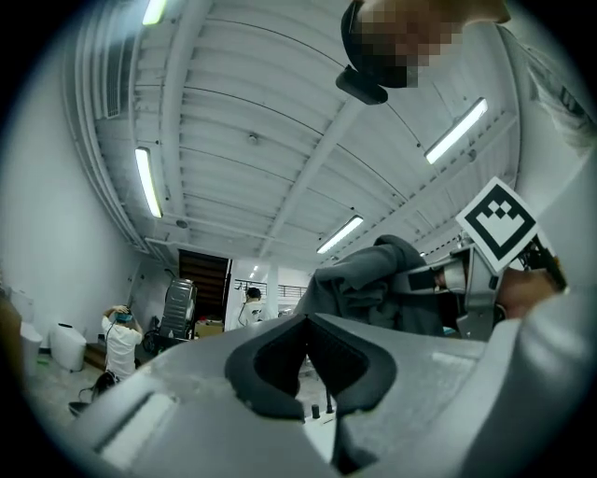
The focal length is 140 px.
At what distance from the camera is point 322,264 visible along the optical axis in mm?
4047

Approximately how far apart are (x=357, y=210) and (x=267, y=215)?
1558mm

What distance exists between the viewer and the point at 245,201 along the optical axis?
2006 millimetres

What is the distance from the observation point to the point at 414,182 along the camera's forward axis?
1.788 metres

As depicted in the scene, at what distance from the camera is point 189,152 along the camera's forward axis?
1.241 m

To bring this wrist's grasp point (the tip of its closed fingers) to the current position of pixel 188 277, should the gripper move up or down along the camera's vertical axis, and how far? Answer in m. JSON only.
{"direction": "down", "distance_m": 0.830}

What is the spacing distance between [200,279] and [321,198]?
11.580ft

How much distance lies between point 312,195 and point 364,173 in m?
0.790

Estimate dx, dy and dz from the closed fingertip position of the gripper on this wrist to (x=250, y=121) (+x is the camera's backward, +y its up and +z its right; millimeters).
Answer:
(-1002, 1286, -541)

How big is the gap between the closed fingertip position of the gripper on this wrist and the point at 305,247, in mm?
3069

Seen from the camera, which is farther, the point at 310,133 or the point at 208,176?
the point at 208,176

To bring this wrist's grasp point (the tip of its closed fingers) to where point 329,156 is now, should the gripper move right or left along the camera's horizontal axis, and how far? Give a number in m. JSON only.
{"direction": "right", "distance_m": 0.312}

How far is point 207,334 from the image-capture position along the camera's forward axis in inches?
74.45

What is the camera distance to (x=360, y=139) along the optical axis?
1.325 meters

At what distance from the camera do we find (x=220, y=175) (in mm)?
1581

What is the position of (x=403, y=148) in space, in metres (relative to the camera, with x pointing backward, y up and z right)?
(-1.365, 1.206, 1.280)

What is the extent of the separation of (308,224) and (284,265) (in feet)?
4.623

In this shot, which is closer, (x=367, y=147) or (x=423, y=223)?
(x=367, y=147)

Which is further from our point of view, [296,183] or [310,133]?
[296,183]

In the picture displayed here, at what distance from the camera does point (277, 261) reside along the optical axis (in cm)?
341.0

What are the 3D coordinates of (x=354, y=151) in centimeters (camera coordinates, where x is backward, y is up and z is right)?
(-145.6, 110.0, 62.2)

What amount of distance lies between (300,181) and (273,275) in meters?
2.281

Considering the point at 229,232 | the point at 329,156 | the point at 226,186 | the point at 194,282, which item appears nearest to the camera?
the point at 329,156

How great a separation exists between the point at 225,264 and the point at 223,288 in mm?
728

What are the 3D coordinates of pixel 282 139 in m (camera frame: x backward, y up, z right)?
(-1.317, 1.130, -0.227)

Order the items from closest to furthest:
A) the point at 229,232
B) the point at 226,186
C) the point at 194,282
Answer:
1. the point at 226,186
2. the point at 229,232
3. the point at 194,282

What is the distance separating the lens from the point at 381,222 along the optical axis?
257.0 centimetres
